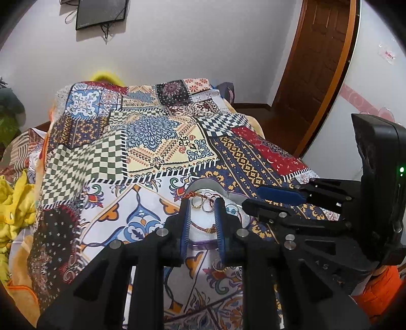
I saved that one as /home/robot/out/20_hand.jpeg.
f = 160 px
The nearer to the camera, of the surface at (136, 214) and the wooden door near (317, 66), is the surface at (136, 214).
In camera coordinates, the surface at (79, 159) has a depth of 26.1 cm.
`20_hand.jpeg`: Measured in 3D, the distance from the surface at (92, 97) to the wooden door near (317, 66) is 201.5 cm.
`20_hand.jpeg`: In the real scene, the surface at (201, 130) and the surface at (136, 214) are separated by 22.8 cm, point to point.
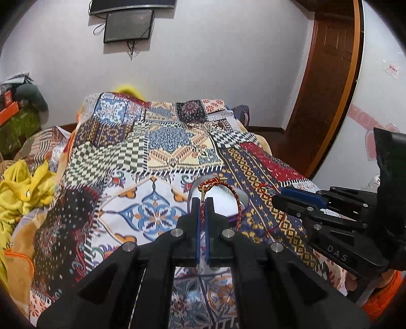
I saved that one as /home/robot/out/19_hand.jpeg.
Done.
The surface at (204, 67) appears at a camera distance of 127.2 cm.
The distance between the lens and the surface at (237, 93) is 155.5 cm.
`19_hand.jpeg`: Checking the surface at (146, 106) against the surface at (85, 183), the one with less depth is the surface at (85, 183).
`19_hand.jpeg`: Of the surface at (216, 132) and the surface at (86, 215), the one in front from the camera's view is the surface at (86, 215).
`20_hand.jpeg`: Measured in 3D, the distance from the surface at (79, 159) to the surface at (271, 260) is 37.0 cm.
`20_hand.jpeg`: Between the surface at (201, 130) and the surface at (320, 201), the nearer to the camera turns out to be the surface at (320, 201).
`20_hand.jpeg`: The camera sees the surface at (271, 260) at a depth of 6.1 cm.
